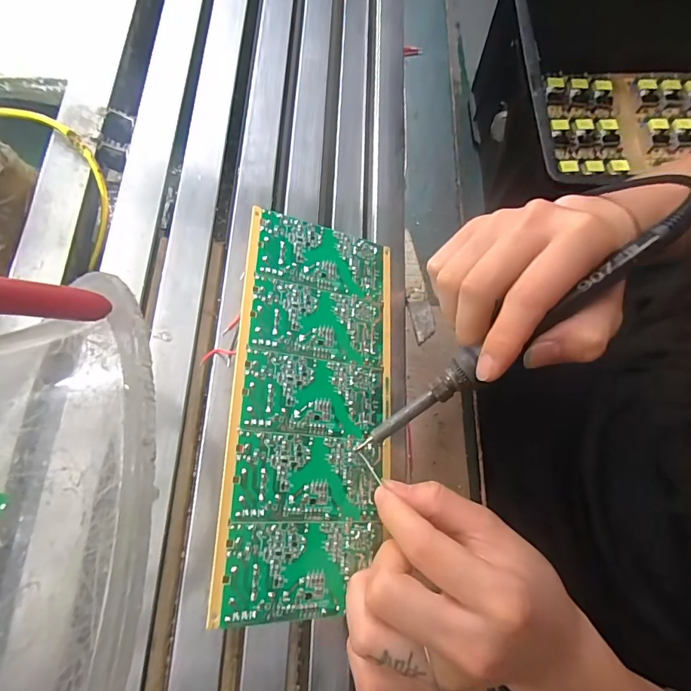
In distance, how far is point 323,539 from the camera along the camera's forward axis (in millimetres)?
225

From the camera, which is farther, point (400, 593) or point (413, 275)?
point (413, 275)

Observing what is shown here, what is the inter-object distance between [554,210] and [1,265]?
0.305m

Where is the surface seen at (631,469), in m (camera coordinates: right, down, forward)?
(0.252, 0.109, 0.383)

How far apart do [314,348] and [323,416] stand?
40 millimetres

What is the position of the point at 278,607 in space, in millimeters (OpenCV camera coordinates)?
(-32, 125, 207)

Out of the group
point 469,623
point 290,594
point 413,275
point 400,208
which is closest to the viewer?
point 469,623

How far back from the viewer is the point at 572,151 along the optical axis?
75.0 centimetres

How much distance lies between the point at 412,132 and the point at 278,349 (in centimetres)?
28.0

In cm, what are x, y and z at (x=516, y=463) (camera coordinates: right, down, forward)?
(16.2, 11.2, 41.1)

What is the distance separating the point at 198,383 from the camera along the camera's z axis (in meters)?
0.251

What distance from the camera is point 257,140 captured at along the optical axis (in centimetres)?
30.9

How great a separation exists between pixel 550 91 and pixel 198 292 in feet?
2.712

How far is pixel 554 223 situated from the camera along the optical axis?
8.17 inches

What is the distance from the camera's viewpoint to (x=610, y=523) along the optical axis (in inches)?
14.88

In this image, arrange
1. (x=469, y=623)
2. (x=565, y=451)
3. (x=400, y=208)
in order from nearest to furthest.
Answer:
1. (x=469, y=623)
2. (x=400, y=208)
3. (x=565, y=451)

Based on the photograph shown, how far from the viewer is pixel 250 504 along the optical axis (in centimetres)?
21.3

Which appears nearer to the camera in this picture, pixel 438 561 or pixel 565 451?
pixel 438 561

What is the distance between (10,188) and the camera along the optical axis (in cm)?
24.3

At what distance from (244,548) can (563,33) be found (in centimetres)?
101.7

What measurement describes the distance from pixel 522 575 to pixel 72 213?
29.8 centimetres

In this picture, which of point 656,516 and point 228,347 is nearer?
point 228,347

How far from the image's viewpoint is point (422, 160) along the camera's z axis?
401 mm
